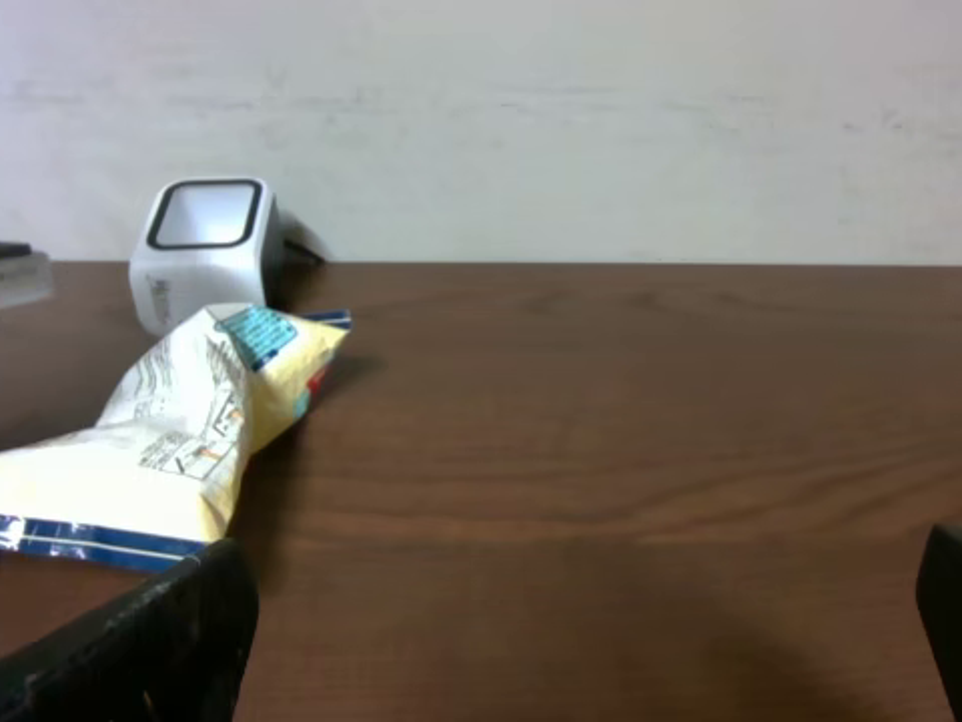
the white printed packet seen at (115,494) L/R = left
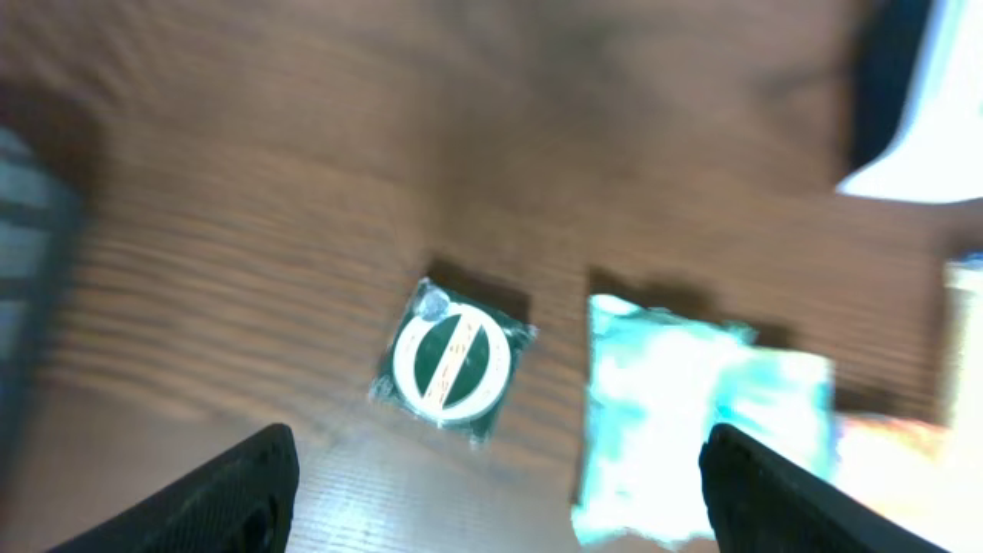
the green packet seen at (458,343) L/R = left
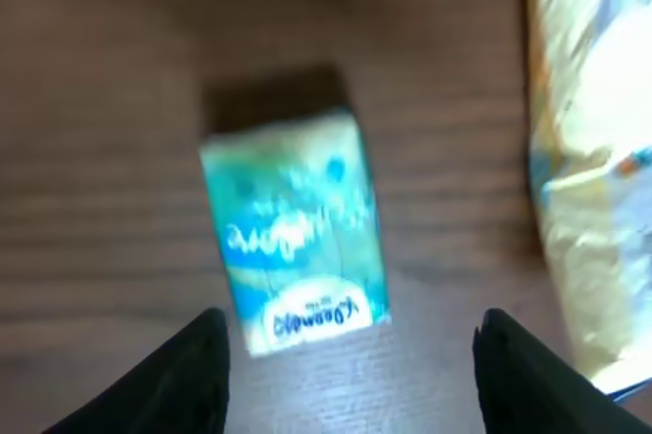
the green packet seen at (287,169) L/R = left
